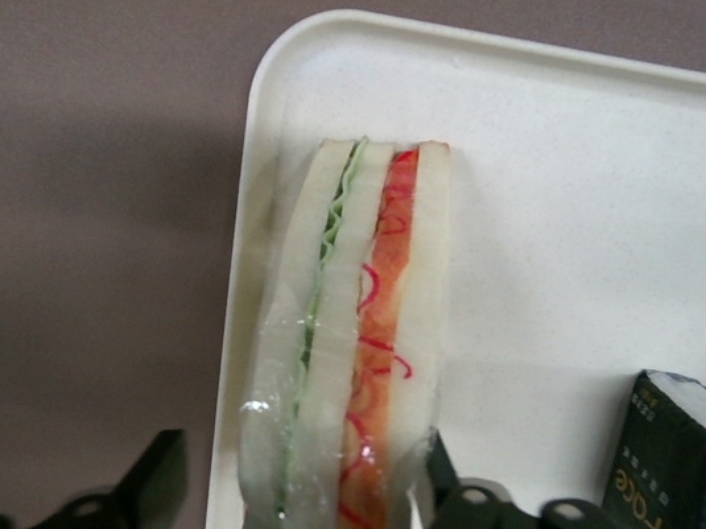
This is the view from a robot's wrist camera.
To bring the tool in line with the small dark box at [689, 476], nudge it right.
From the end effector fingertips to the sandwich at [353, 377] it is 5 centimeters.
